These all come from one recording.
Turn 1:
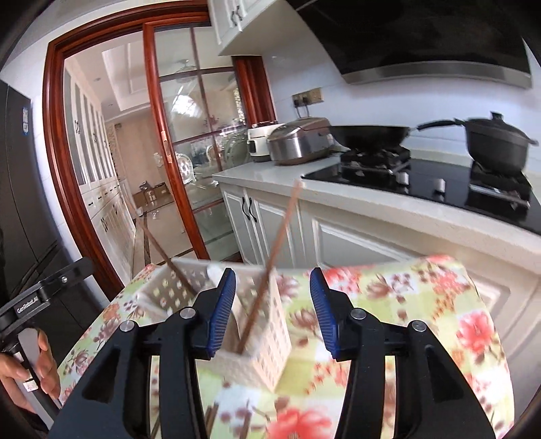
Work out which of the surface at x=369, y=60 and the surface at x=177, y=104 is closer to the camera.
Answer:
surface at x=369, y=60
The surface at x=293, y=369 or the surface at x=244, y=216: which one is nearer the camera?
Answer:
surface at x=293, y=369
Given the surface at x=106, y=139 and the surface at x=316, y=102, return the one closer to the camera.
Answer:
surface at x=316, y=102
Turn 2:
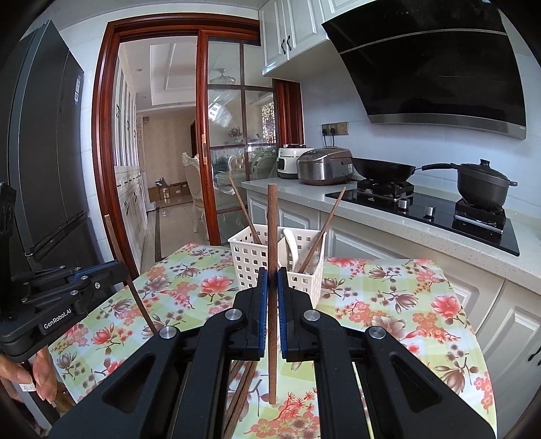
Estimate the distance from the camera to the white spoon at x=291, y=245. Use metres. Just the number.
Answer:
0.368
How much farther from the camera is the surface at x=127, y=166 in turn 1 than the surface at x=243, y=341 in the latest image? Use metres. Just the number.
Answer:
4.335
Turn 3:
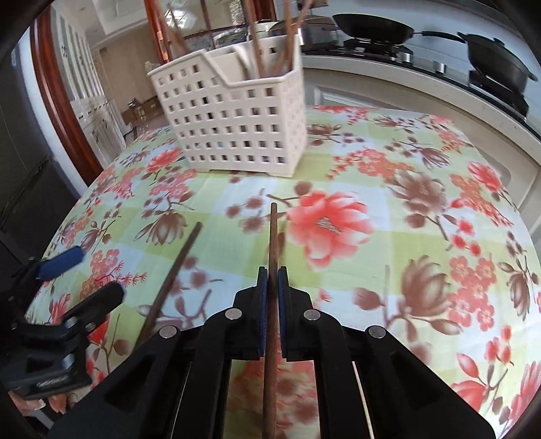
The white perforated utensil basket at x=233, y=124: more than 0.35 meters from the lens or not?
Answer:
no
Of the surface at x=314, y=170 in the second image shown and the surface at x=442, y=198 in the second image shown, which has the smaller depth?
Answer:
surface at x=442, y=198 in the second image shown
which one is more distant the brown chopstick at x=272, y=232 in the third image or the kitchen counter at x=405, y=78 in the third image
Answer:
kitchen counter
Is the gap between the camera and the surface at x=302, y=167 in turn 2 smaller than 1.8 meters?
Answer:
yes
